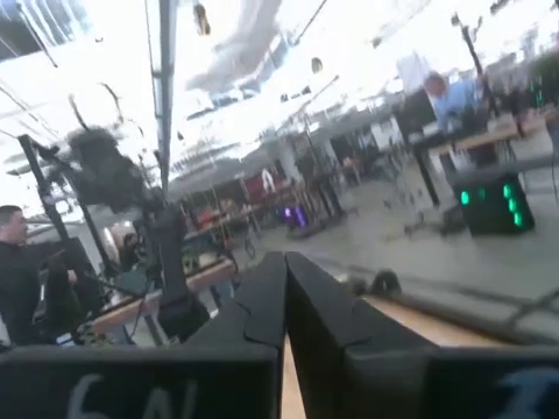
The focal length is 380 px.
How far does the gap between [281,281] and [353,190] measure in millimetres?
4909

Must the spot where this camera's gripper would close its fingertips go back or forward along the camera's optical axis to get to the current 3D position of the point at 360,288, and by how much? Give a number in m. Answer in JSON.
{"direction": "forward", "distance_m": 0.718}

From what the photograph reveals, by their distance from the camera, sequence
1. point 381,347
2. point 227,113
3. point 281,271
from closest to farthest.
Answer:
point 381,347 → point 281,271 → point 227,113

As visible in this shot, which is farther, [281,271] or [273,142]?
[273,142]

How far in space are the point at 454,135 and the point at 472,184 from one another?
73.6 cm

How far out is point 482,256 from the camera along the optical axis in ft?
10.485

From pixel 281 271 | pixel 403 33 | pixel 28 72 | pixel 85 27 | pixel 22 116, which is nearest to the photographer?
pixel 281 271

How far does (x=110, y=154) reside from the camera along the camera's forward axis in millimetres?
585

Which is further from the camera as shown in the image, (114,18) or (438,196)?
(438,196)

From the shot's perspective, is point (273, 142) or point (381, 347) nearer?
point (381, 347)

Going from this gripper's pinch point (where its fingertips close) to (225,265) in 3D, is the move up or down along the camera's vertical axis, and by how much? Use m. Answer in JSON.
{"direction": "down", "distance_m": 0.303}

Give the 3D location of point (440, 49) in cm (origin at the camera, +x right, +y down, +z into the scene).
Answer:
(162.9, -162.6, 391.8)

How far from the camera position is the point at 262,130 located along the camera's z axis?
502.2 centimetres

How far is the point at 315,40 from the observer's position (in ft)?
15.242

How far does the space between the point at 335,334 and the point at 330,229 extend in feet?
17.235

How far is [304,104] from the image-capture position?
4.953m

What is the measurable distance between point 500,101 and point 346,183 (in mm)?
1862

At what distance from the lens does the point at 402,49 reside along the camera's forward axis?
4139mm

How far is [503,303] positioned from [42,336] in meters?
2.731

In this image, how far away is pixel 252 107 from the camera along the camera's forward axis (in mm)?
4997

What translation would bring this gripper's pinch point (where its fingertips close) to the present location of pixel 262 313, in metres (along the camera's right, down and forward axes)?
(-0.006, 0.001, -0.042)

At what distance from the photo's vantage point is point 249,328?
62 millimetres

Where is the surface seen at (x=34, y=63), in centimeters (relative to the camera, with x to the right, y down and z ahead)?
(-212.4, -126.7, 308.4)

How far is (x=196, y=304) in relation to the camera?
76.4 cm

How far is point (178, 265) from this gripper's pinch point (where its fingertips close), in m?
0.777

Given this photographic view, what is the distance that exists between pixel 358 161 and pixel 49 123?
11.634 ft

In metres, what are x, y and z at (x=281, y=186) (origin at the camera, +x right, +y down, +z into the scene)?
(0.012, -0.306, 5.079)
